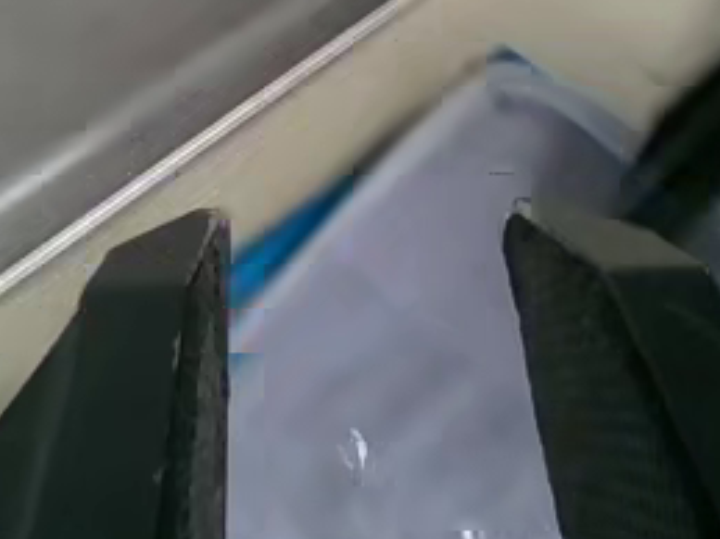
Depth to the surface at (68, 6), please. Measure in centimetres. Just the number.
23.3
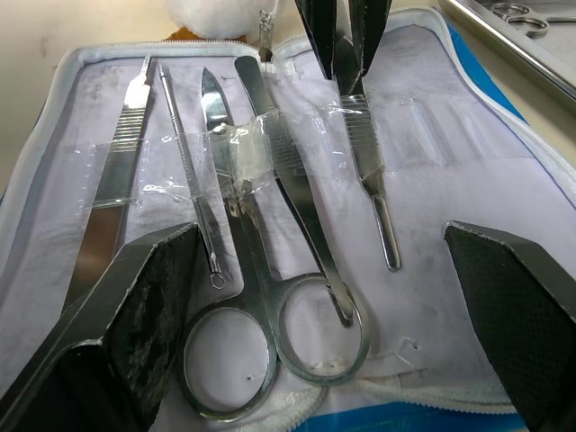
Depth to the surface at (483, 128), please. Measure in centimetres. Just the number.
12.5
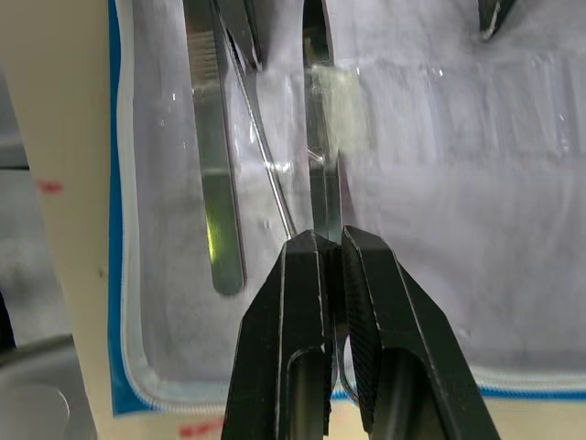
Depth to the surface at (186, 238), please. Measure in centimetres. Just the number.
11.5
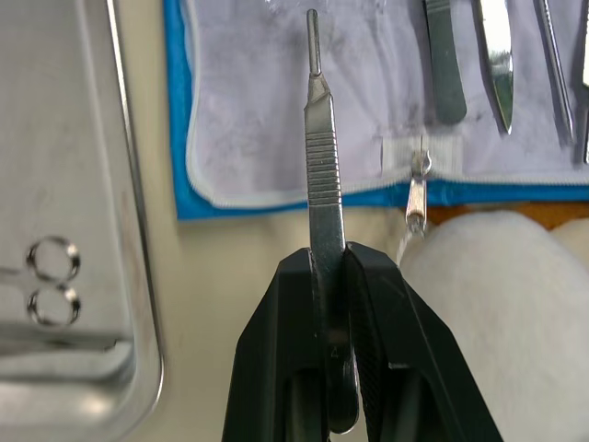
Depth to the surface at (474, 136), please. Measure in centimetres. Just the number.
12.5
